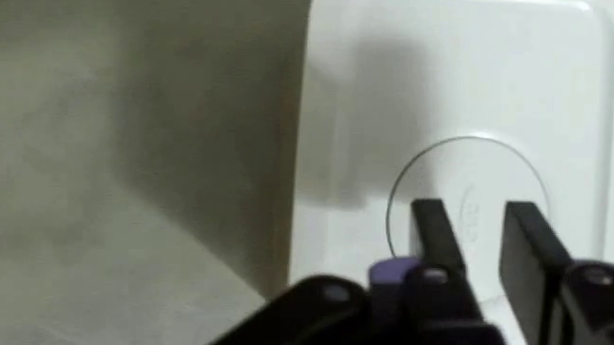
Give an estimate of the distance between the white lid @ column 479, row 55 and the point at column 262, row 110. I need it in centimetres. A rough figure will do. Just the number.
17
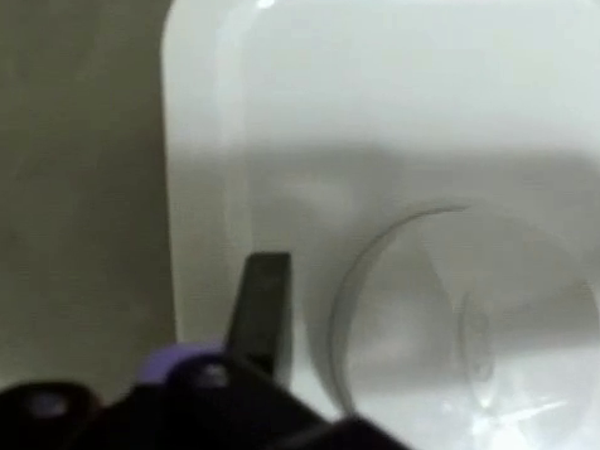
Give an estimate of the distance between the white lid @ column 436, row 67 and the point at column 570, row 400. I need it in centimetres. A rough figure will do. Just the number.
7
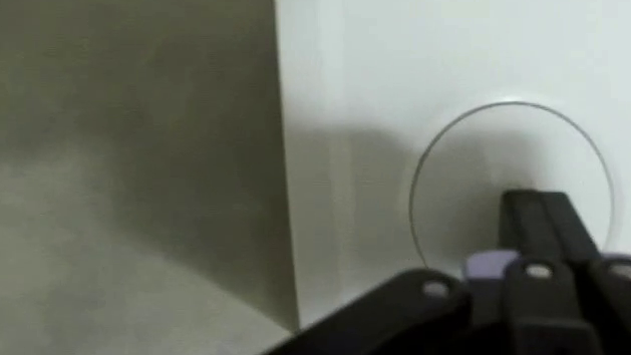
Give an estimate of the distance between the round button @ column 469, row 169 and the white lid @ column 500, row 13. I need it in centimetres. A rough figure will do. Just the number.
4
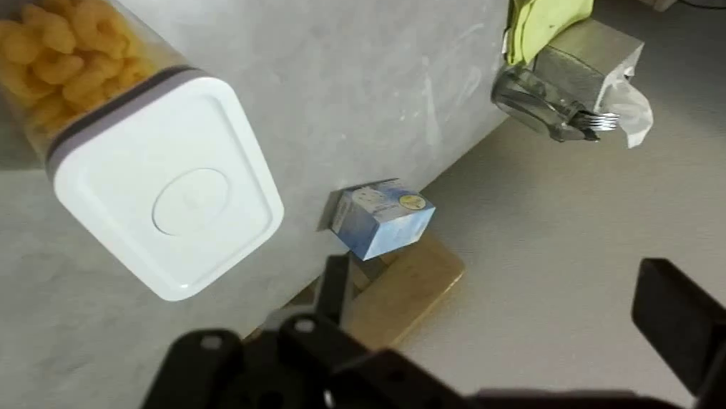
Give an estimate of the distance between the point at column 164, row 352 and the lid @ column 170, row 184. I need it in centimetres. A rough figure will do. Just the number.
46
